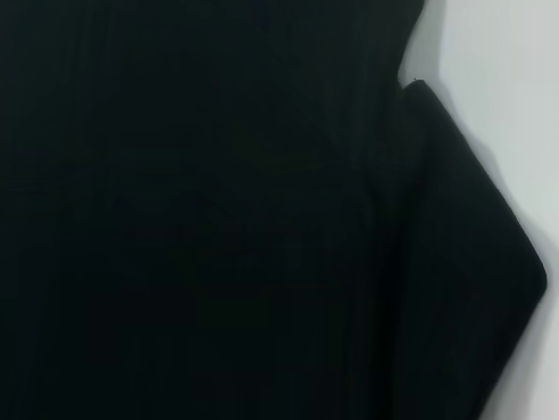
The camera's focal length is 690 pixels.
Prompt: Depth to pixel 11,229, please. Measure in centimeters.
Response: approx. 44.2 cm

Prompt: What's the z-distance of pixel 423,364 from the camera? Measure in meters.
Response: approx. 0.265 m

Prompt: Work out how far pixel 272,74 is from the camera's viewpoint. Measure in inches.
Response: approx. 14.4 in

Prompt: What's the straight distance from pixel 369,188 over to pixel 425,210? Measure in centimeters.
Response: approx. 2.9 cm

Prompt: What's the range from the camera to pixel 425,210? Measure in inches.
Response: approx. 11.2 in

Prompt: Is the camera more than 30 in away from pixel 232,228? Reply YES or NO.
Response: NO

